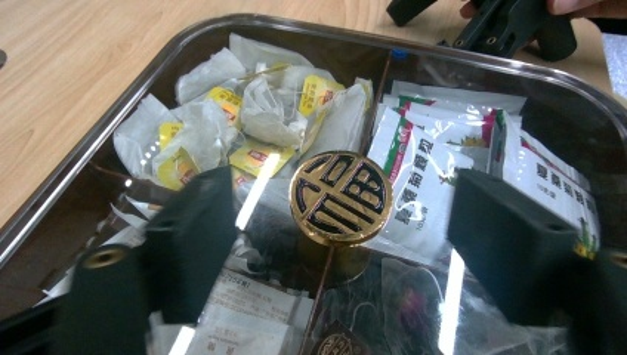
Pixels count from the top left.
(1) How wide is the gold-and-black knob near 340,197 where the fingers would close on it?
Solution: 3.2 cm
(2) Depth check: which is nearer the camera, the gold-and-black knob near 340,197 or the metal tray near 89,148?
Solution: the gold-and-black knob
